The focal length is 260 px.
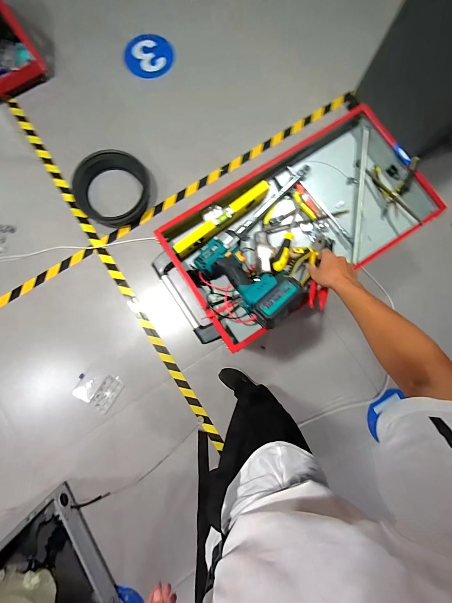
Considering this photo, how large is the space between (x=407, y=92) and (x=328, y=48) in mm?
625

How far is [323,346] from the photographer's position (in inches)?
50.58

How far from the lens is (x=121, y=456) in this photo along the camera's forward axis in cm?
123.3

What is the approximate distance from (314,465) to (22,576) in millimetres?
1140

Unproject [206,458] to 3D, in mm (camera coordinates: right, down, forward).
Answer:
(-55, 438, 714)

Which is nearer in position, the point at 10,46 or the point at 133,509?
the point at 133,509

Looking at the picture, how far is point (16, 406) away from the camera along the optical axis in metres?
1.336

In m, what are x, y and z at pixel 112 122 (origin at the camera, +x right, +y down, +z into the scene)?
(-0.652, -1.031, 1.478)

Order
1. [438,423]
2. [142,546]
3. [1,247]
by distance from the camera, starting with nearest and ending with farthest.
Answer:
[438,423] → [142,546] → [1,247]

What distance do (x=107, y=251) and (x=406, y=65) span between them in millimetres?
1639

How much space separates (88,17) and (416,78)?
1.616 meters

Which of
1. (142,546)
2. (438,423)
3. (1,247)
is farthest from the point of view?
(1,247)

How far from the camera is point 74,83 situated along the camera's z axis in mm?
1362

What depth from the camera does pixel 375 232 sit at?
686mm

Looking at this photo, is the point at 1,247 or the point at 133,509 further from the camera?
the point at 1,247

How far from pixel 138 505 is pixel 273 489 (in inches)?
43.19

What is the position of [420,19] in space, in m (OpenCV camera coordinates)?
(0.775, -1.125, 1.024)

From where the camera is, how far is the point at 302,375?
129.0 cm

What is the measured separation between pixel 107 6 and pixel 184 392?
2.020m

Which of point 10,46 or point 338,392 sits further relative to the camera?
point 10,46

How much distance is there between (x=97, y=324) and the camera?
4.350 feet

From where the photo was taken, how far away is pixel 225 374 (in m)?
1.243

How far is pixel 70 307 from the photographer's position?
4.406 feet
